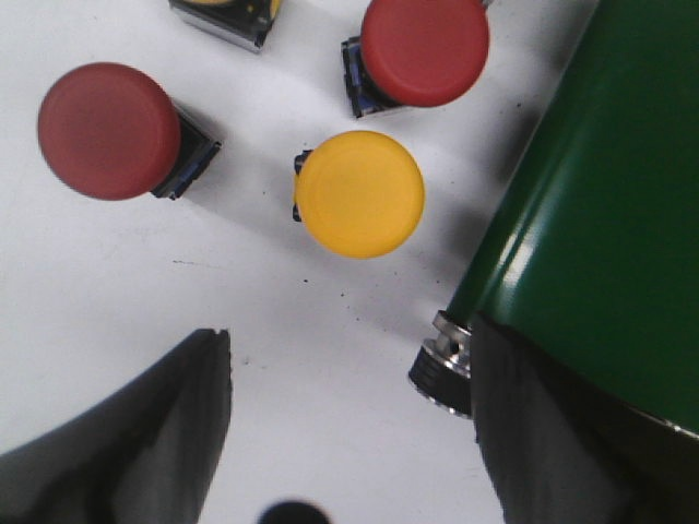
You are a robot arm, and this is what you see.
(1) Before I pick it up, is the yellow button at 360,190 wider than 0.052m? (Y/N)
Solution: N
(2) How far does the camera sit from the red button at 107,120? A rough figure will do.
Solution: 0.15m
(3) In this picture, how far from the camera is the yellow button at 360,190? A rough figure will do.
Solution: 0.16m
